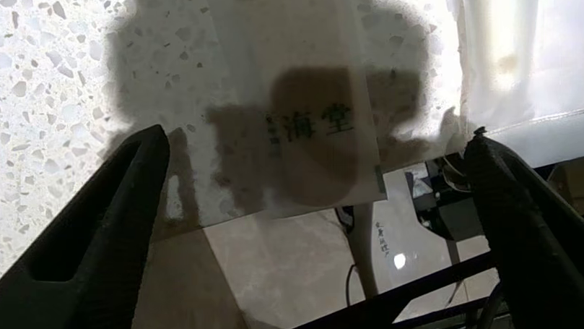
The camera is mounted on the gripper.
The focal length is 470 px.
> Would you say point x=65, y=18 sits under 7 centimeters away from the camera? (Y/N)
N
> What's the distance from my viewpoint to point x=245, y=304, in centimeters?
130.1 centimeters
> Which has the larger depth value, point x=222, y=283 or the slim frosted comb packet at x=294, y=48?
point x=222, y=283
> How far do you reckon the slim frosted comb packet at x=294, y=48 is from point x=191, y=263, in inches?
38.2 inches
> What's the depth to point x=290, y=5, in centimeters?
12.7 centimeters
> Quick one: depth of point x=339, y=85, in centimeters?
13.6 centimeters
